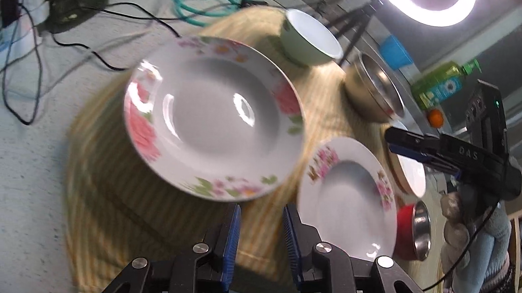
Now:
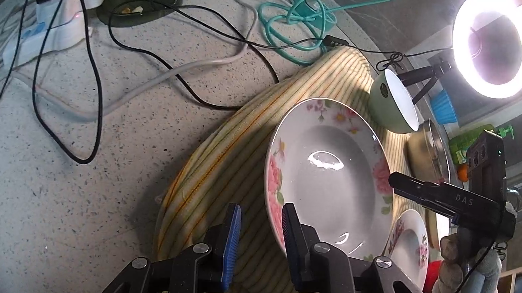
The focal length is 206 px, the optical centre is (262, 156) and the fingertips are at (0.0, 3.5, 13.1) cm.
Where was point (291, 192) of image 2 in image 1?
[169, 118]
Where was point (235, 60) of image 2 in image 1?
[143, 33]
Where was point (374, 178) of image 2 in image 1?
[276, 100]
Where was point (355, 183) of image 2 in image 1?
[255, 110]
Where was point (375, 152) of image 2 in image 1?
[272, 75]
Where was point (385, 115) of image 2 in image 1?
[295, 50]
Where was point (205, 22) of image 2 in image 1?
[123, 13]
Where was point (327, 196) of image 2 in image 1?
[216, 123]
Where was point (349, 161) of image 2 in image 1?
[244, 89]
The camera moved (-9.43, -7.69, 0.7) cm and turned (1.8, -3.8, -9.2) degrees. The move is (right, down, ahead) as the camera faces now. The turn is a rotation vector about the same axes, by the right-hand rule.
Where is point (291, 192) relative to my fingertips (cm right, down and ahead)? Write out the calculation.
In image 1: (169, 118)
Lens distortion: too large to triangulate
Depth ~ 17.4 cm
Right of the camera ~ 2.5 cm
Down from the camera ~ 3.2 cm
Offset = (right, down, depth) - fingertips = (2.5, 3.2, 17.4) - (0.0, 3.5, 13.1) = (2.5, -0.3, 4.3) cm
If I closed now, would that point be between the fingertips? no
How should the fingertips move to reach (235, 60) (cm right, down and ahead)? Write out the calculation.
In image 1: (143, 33)
Lens distortion: too large to triangulate
Depth ~ 21.9 cm
Right of the camera ~ -3.1 cm
Down from the camera ~ -11.2 cm
Offset = (right, down, depth) - fingertips = (-3.1, -11.2, 21.9) - (0.0, 3.5, 13.1) = (-3.1, -14.7, 8.8) cm
If I closed now, would that point be between the fingertips? no
